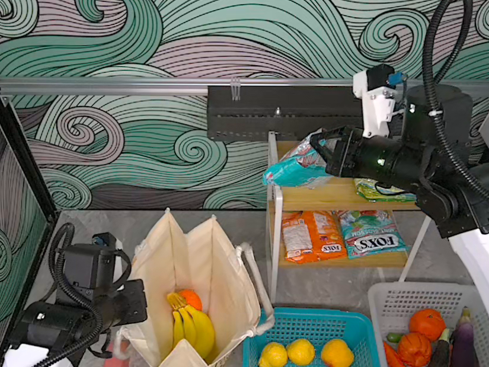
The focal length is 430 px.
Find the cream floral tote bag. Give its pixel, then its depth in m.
(205, 291), 1.043 m
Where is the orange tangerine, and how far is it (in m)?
(190, 297), 0.982 m
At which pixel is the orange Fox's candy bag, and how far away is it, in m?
(307, 236), 0.933 m
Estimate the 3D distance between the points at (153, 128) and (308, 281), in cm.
54.4
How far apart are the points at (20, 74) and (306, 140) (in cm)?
69.9
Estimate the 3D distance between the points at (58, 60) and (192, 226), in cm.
49.4
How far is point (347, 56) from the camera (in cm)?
93.6
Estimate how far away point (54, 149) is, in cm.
112.9
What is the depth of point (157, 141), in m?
1.11
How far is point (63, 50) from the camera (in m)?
0.92
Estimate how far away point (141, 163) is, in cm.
116.9
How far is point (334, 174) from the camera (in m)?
0.57
